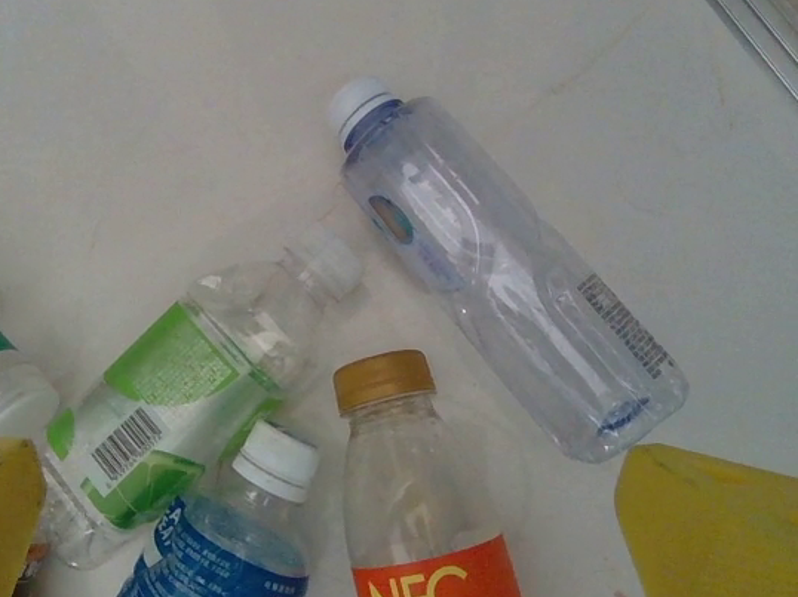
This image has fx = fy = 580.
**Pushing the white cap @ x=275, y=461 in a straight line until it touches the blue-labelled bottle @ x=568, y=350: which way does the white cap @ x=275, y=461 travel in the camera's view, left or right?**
right

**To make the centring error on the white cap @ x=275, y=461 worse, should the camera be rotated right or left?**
right

